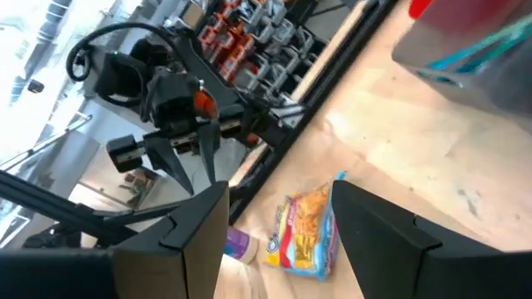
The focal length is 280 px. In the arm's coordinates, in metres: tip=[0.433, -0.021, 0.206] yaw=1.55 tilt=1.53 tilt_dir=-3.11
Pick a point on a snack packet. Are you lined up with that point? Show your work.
Snack packet: at (305, 238)
Going straight down, the gripper lands: below the picture
Offset right in the picture ≈ -0.118 m
Offset up in the picture ≈ 0.173 m
Picture right, in the arm's axes = (cos(yaw), sin(yaw)) = (cos(1.55), sin(1.55)) = (0.021, 1.000)
Picture up, in the arm's axes = (-sin(yaw), cos(yaw)) = (-1.000, 0.021)
Move = offset right · picture right + offset up · picture up = -0.118 · (0.021, 1.000) + 0.173 · (-1.000, 0.021) = (-0.175, -0.114) m
Goal = tip + move = (0.433, -0.021) + (-0.175, -0.114) = (0.258, -0.135) m
Distance to move = √((-0.175)² + (-0.114)²) = 0.209 m
Lined up (within 0.02 m)? 0.209 ≥ 0.02, so no
